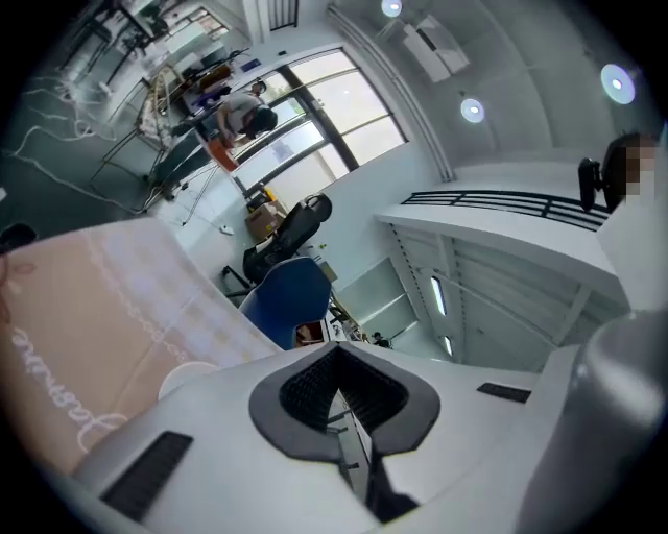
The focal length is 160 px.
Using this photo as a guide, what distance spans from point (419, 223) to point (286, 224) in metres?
2.02

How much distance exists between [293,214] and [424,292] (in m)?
4.61

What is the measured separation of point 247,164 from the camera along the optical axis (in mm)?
2968

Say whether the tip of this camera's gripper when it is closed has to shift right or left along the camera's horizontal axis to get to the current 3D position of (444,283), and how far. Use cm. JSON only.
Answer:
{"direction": "right", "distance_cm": 220.7}

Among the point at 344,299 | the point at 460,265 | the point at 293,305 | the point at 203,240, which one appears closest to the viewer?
the point at 293,305

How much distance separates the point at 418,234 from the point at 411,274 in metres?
1.95

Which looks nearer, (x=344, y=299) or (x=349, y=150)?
(x=349, y=150)

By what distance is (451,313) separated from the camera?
119.90 inches

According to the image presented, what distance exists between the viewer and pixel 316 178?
11.295 ft

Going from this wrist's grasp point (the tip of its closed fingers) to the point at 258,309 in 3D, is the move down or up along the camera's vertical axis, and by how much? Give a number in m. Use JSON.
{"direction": "down", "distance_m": 0.192}

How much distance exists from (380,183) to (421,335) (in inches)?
194.43

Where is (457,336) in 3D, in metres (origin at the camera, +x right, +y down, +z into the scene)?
(3.282, 1.896, 3.393)

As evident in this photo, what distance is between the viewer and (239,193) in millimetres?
2961

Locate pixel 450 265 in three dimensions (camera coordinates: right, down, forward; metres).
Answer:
(1.900, -0.009, 2.267)

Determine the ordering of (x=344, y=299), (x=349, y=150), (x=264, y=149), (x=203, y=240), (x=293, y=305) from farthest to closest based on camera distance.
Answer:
(x=344, y=299)
(x=349, y=150)
(x=264, y=149)
(x=203, y=240)
(x=293, y=305)

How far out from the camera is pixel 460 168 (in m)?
2.97

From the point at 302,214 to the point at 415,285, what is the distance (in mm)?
4640

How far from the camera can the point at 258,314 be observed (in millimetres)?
790

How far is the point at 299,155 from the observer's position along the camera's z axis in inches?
124.02

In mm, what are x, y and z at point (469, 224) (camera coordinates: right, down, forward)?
(1509, -467, 1433)

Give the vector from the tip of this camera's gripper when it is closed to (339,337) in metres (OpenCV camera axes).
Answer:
(0.042, 0.757, 1.578)

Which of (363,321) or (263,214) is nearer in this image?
(263,214)

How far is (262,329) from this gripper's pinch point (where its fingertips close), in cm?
79.8

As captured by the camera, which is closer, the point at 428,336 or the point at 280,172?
the point at 280,172

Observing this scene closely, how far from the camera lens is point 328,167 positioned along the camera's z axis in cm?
340.5

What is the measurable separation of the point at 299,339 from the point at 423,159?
16.475 ft

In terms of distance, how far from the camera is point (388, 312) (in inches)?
193.50
